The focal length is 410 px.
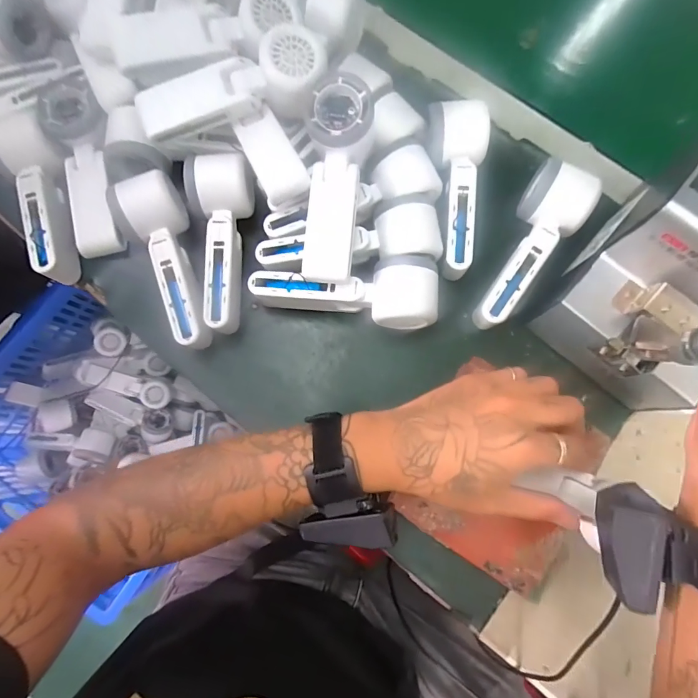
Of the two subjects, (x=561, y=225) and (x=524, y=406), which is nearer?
(x=524, y=406)

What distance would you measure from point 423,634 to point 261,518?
313 mm

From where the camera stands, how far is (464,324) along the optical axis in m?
0.399

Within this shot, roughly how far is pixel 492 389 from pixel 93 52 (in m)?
0.458

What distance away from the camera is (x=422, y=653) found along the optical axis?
461mm

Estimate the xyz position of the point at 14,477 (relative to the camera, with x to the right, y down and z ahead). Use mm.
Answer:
(-608, 235, 754)

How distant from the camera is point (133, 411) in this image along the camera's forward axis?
0.782 meters

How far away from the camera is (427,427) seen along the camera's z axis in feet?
0.933

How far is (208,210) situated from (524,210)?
0.976 ft

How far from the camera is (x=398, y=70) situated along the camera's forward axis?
44.0 centimetres

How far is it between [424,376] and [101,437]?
2.119ft

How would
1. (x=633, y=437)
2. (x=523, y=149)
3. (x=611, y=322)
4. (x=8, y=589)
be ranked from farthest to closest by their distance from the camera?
(x=523, y=149), (x=633, y=437), (x=611, y=322), (x=8, y=589)

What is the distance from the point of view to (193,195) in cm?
37.0

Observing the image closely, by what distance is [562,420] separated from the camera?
0.280 meters

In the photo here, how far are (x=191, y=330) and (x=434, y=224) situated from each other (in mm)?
235

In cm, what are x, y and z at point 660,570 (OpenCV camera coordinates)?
(17.4, 12.4, 23.1)

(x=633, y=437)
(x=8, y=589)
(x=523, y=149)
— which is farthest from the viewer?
(x=523, y=149)

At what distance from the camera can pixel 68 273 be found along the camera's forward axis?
386 millimetres

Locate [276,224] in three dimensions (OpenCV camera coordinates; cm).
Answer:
(-6.7, -11.4, 37.9)

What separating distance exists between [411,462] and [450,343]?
0.521 feet

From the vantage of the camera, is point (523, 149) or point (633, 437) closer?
point (633, 437)

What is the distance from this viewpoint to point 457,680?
448 millimetres
